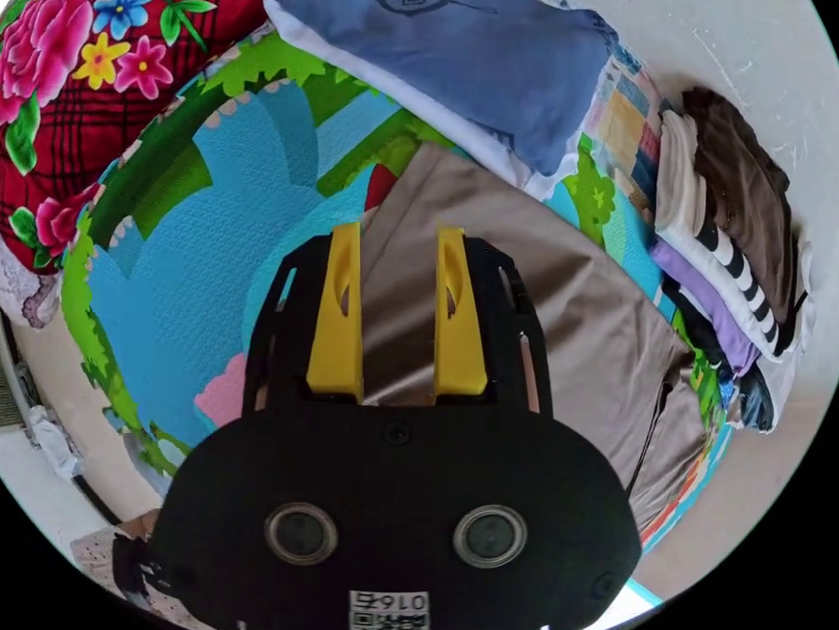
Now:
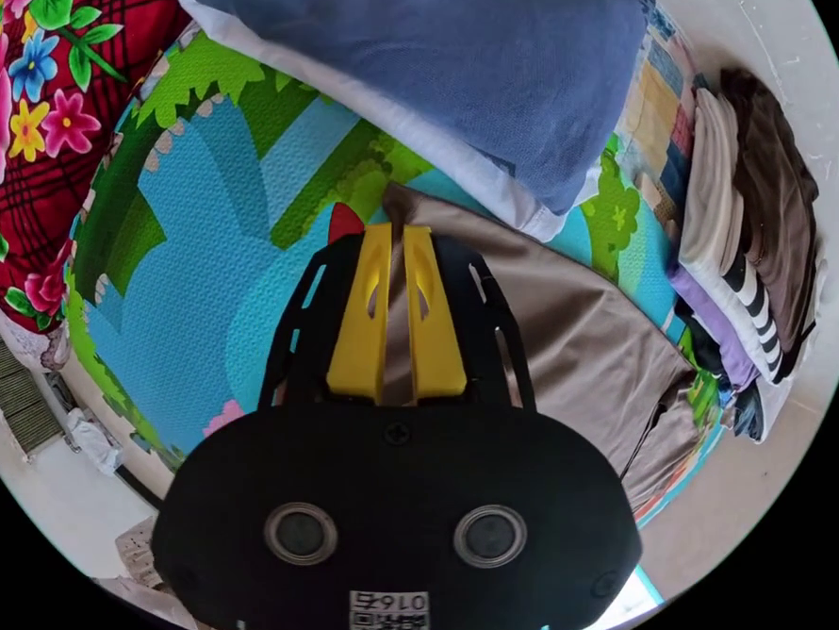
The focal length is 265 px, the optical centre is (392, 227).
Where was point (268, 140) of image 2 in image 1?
[324, 115]
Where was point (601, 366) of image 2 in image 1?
[604, 330]
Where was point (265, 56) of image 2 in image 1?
[329, 57]
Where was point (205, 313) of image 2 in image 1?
[236, 253]
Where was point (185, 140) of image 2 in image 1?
[249, 108]
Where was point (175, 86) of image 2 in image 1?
[245, 68]
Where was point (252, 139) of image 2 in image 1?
[311, 113]
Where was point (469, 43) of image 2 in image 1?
[481, 59]
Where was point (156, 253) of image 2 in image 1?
[198, 196]
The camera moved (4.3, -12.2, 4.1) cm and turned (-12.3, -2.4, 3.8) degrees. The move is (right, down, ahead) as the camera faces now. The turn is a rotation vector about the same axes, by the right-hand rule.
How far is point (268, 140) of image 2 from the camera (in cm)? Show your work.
Match in image 1: (324, 115)
Lens distortion: too large to triangulate
Depth by eye ≈ 26.1 cm
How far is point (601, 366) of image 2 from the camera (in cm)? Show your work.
Match in image 1: (604, 330)
Lens distortion: too large to triangulate
Depth by eye ≈ 25.4 cm
